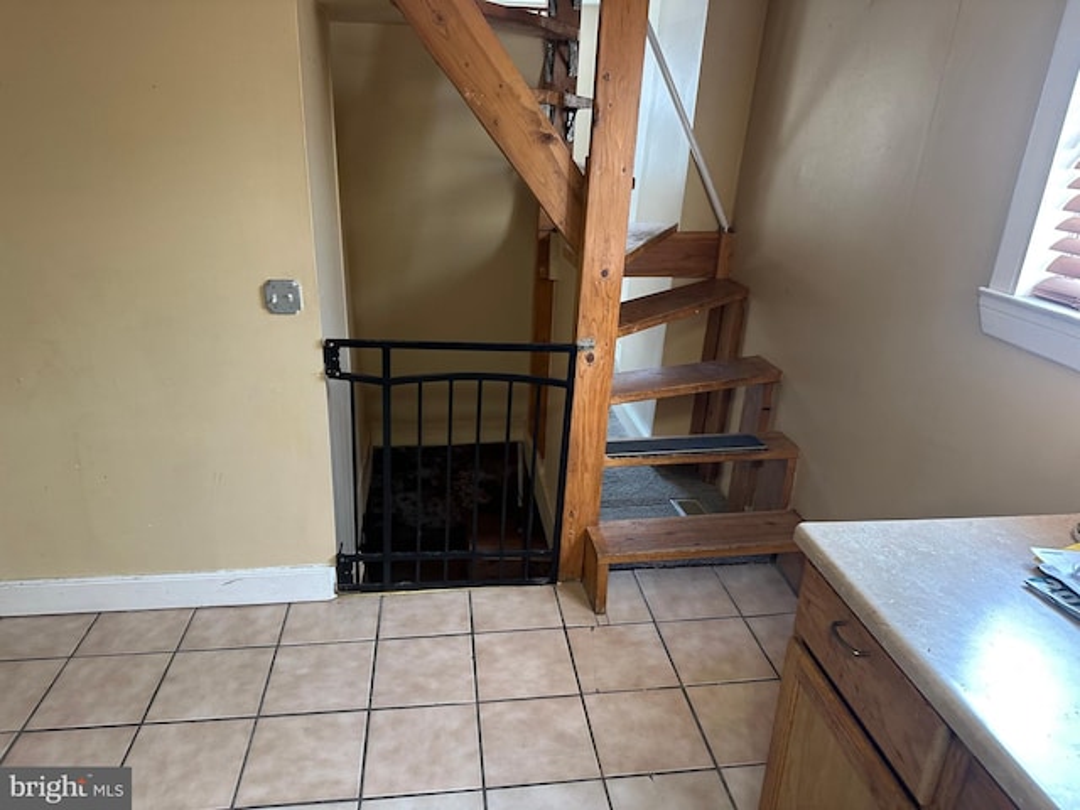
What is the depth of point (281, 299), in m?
1.873
